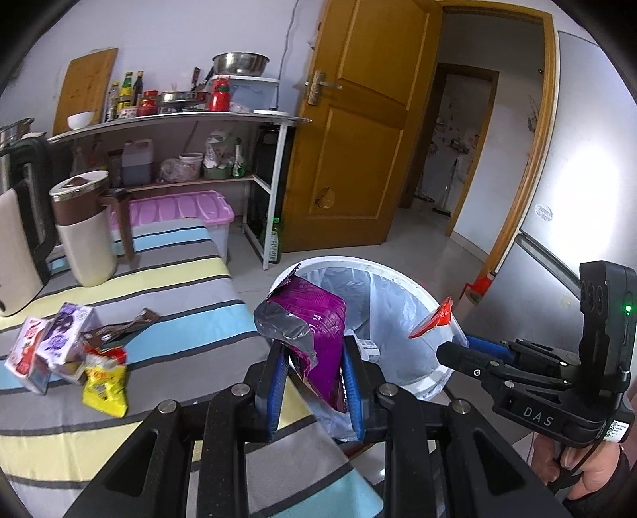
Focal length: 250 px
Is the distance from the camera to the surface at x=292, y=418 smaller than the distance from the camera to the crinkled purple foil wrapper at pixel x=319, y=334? No
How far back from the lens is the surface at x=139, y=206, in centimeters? 83.5
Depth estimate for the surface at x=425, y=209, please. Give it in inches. 119.7
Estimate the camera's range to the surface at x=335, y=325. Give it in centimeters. 10.6
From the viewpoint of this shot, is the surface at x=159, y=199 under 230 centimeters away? Yes
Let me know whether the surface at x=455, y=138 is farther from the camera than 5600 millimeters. No
